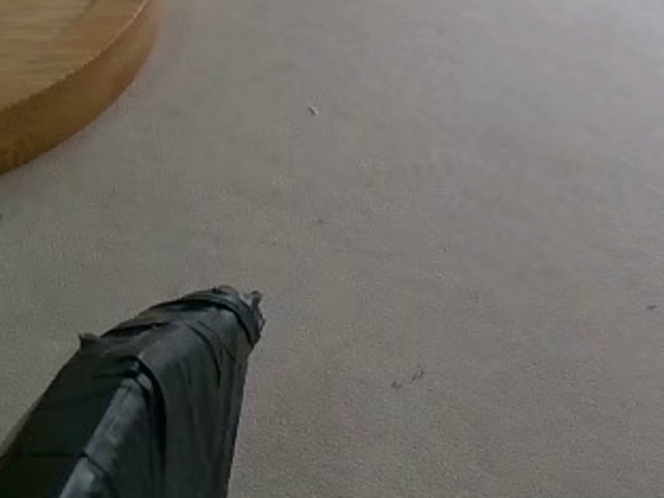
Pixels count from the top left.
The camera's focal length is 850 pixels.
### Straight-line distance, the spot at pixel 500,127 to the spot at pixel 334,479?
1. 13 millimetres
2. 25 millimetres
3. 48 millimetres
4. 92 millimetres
4

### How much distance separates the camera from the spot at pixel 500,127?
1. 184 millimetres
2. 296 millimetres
1

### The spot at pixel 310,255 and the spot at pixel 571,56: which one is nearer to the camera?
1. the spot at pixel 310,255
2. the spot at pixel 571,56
1

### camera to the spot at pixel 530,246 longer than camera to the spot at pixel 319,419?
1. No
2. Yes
2

